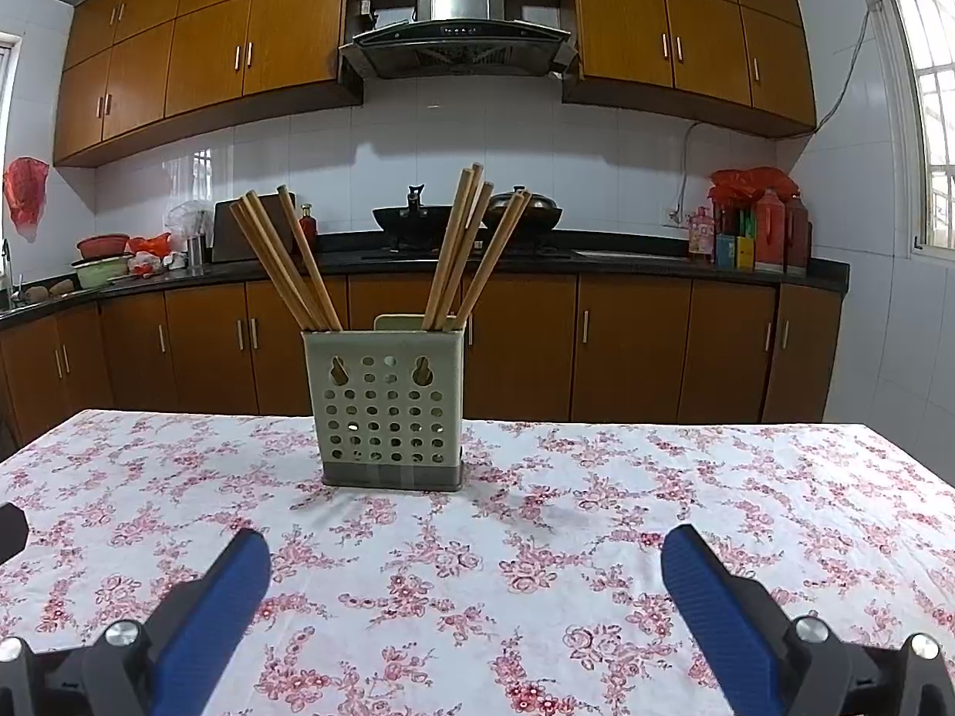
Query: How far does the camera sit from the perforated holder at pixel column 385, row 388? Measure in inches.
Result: 15.2
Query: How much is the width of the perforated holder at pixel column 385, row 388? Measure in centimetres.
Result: 13.0
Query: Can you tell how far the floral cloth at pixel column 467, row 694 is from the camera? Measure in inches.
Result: 8.5
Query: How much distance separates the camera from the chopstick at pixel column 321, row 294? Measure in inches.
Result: 13.8
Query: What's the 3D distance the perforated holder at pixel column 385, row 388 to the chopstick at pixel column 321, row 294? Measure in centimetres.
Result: 9.3
